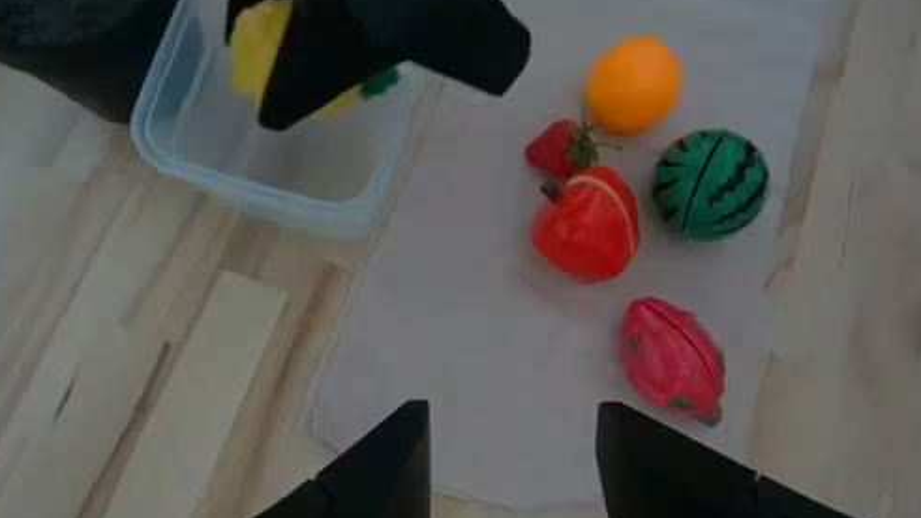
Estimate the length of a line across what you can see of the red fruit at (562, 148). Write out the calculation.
Real size ~ 3.7 cm
Opposite edges: (534, 165), (590, 134)
Size in pixels = sqrt((590 - 534)**2 + (165 - 134)**2) = 64 px
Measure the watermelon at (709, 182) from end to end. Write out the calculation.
Real size ~ 5.9 cm
Opposite edges: (709, 130), (709, 239)
Size in pixels = 239 - 130 = 109 px
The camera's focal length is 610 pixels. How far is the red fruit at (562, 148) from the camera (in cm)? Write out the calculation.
Depth = focal length * real size / size in pixels = 610 * 3.7 / 64 = 35.3 cm
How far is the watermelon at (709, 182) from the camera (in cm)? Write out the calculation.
Depth = focal length * real size / size in pixels = 610 * 5.9 / 109 = 33.0 cm
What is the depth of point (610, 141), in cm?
38.3
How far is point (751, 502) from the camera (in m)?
0.07
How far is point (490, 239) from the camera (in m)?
0.37
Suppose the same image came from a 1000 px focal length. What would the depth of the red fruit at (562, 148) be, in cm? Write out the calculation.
Depth = focal length * real size / size in pixels = 1000 * 3.7 / 64 = 57.8 cm
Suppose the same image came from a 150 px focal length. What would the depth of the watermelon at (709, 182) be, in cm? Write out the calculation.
Depth = focal length * real size / size in pixels = 150 * 5.9 / 109 = 8.1 cm
